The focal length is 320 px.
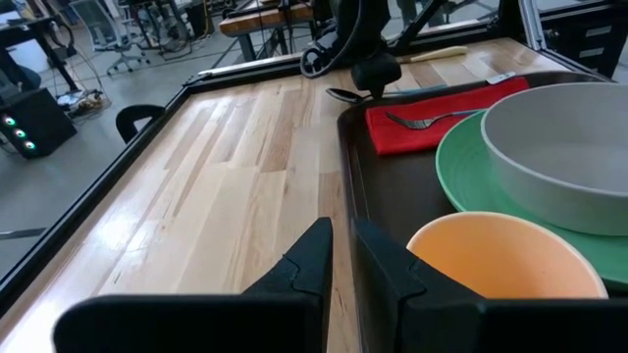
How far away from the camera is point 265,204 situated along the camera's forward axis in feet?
1.25

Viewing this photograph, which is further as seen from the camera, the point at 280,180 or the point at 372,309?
the point at 280,180

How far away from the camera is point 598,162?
30.3 cm

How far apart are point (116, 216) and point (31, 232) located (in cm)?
209.3

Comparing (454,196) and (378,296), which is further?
(454,196)

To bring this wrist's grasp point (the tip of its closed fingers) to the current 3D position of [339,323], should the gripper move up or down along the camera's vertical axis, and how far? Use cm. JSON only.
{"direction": "down", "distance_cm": 9.2}

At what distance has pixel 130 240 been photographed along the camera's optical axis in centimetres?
37.5

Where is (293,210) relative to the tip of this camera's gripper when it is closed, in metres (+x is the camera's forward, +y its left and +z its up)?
(0.253, 0.035, -0.016)

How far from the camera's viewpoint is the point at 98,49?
176.30 inches

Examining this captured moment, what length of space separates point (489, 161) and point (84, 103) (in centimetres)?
435.5

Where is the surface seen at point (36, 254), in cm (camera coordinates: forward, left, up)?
(36.4, 32.3, -8.7)

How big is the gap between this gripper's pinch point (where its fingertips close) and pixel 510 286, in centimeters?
14.1

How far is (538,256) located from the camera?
0.17 meters

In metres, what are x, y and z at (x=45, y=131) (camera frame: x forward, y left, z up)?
(2.908, 2.504, 0.439)

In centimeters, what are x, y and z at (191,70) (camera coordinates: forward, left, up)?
(390.2, 153.3, 134.8)

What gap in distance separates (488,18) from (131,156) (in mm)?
792

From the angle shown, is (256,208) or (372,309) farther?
(256,208)

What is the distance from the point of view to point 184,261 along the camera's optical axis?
1.084 ft

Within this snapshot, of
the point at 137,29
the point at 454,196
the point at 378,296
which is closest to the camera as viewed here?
the point at 378,296

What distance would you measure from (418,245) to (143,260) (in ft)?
0.99

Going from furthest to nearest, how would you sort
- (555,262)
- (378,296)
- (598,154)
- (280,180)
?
(280,180) > (598,154) > (555,262) > (378,296)

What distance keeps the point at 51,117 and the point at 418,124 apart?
3.70m

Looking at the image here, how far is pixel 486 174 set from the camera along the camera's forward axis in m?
0.33

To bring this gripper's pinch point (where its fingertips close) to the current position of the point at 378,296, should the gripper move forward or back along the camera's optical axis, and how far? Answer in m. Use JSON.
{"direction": "back", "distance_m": 0.030}

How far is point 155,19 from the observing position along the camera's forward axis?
4631 mm

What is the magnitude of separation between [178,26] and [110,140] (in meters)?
2.95

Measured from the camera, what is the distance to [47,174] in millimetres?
2543
